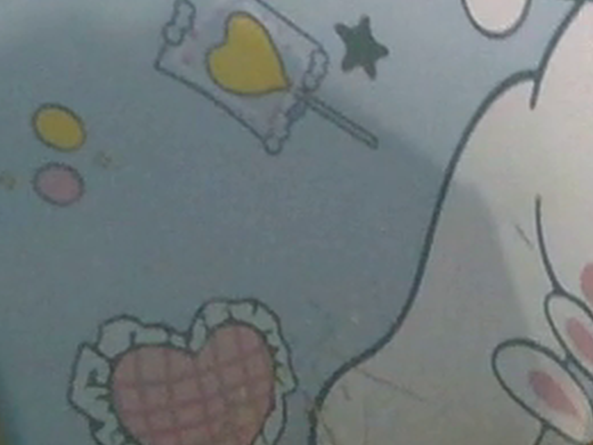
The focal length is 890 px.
Prompt: farther from camera: the spot at pixel (x=587, y=233) than the spot at pixel (x=151, y=441)? (Y/N)
Response: Y

Prompt: How far does the spot at pixel (x=347, y=119) sit from the blue bunny tin at (x=274, y=81)? Measure in cm. Leave out the unit.
Response: 0.9

Prompt: How far does the blue bunny tin at (x=274, y=81) lie from the point of view of this shot? Measure in cm. Leave out the unit.
Response: 8.1

Prompt: Tell me if the spot at pixel (x=509, y=55) is nearer to the camera than 21 cm. (Y/N)
Response: Y

Prompt: Of the spot at pixel (x=468, y=295) and the spot at pixel (x=17, y=268), is the latter farther from the camera? (Y/N)
Response: N

